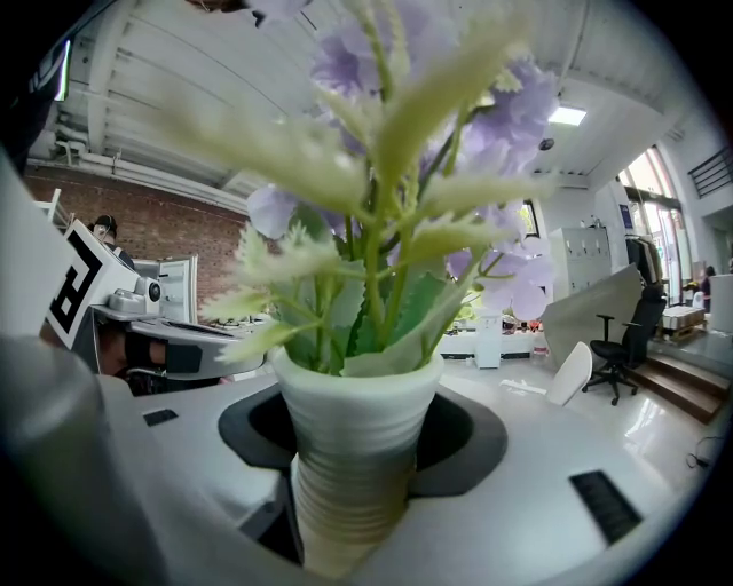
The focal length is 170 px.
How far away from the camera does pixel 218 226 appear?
6.892 ft

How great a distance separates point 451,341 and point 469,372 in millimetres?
599

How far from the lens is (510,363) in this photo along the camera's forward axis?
73.38 inches

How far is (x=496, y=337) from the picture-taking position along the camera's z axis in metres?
1.90

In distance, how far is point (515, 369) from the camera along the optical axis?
167.6cm

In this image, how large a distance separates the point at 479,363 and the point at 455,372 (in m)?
0.37

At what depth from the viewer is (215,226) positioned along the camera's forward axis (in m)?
2.07

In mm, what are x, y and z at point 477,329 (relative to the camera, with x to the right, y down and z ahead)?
(1502, 551, 2048)

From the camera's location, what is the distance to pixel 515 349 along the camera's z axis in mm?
1961

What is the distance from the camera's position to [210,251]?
6.627 feet

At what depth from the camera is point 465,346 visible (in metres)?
2.35

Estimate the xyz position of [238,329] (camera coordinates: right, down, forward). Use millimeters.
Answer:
(-1622, 530, 1912)

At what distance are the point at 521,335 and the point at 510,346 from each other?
0.743 ft

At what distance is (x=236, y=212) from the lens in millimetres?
2361

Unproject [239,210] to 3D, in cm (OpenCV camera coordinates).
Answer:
(-203.4, -127.3, 232.1)
